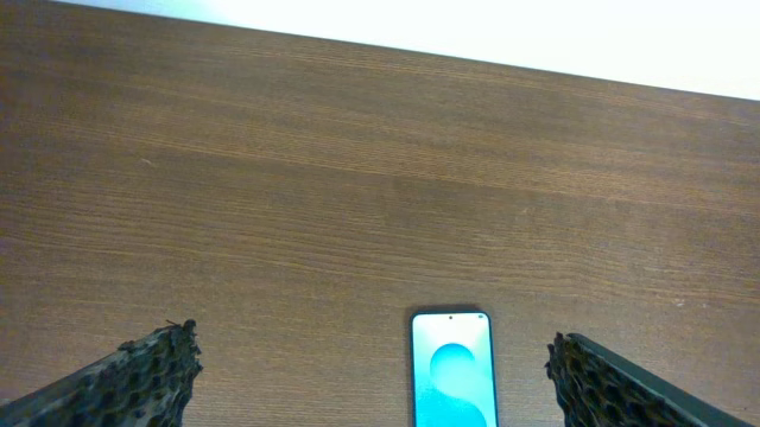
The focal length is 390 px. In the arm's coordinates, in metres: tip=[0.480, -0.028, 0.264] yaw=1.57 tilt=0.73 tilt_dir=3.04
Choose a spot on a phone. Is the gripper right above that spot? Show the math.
Phone: pixel (453, 348)
Going straight down, the gripper lands at: (351, 327)
Offset right in the image ~ 0.092 m
Offset up in the image ~ -0.018 m
Image right, in the arm's axes = (cos(yaw), sin(yaw)) = (cos(1.57), sin(1.57)) = (0.001, 1.000)
Image up, in the arm's axes = (-sin(yaw), cos(yaw)) = (-1.000, 0.001)
Move = offset right * image right + offset up * image up = 0.092 * (0.001, 1.000) + (-0.018) * (-1.000, 0.001) = (0.018, 0.092) m
New position = tip + move = (0.480, -0.028) + (0.018, 0.092) = (0.498, 0.064) m
Distance to move = sqrt(0.018**2 + 0.092**2) = 0.094 m
Lined up (within 0.02 m)? 0.094 >= 0.02, so no
